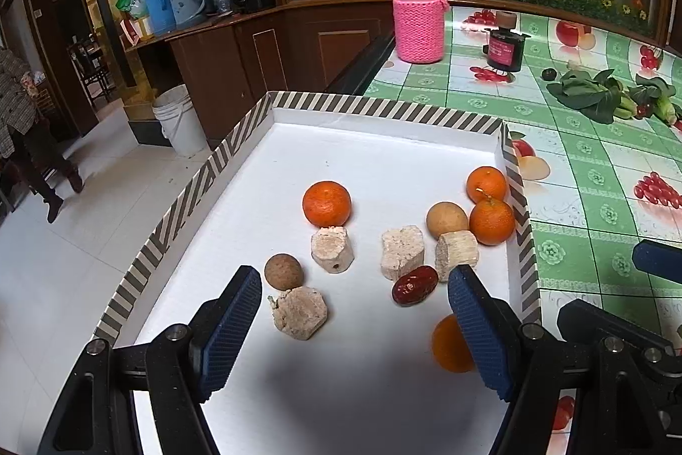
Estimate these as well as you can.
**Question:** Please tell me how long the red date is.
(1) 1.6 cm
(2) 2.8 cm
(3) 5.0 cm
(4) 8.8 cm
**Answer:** (2) 2.8 cm

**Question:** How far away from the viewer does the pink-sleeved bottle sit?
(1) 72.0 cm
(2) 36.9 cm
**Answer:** (2) 36.9 cm

